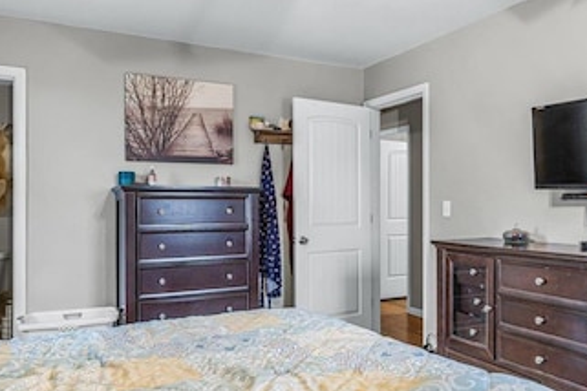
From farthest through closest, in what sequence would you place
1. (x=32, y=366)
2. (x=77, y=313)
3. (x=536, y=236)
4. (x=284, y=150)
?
1. (x=284, y=150)
2. (x=77, y=313)
3. (x=536, y=236)
4. (x=32, y=366)

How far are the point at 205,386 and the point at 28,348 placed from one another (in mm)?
716

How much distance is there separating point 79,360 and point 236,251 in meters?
2.15

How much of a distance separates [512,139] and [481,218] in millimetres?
583

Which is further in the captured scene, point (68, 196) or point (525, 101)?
point (68, 196)

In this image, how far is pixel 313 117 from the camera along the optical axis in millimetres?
4376

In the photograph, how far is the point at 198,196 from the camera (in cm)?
362

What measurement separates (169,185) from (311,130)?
1260 millimetres

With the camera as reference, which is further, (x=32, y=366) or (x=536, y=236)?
(x=536, y=236)

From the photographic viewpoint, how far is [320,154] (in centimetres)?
440

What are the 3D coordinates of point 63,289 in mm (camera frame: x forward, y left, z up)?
(3856, 1603, -672)

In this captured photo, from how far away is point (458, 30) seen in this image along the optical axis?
370 centimetres

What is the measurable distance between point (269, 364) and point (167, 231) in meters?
2.19

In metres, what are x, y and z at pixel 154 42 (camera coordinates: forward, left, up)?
(4.15, 1.04, 1.16)

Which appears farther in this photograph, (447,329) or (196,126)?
(196,126)

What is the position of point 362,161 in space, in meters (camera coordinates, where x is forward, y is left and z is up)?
(4.59, -0.64, 0.30)

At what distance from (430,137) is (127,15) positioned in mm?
2326

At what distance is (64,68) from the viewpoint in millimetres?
3904

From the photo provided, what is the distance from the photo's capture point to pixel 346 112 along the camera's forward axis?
14.8 ft

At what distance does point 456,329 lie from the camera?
300 centimetres

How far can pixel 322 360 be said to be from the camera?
1.50m

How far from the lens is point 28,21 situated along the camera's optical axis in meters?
3.82

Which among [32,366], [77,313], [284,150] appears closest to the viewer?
[32,366]
